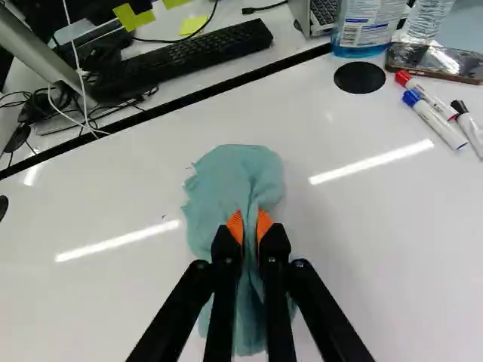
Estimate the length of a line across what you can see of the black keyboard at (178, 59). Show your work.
Actual size: about 44.0 cm
Edge pixels: (92, 91), (267, 28)
Apparent size = sqrt((267 - 92)^2 + (91 - 28)^2) = 186 px
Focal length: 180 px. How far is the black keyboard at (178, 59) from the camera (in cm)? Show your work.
Distance from the camera = focal length * actual size / apparent size = 180 * 44.0 / 186 = 42.6 cm
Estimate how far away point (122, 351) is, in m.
0.223
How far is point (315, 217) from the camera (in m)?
0.253
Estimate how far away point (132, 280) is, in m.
0.261
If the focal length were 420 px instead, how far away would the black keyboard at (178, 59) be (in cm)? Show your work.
Distance from the camera = focal length * actual size / apparent size = 420 * 44.0 / 186 = 99.4 cm
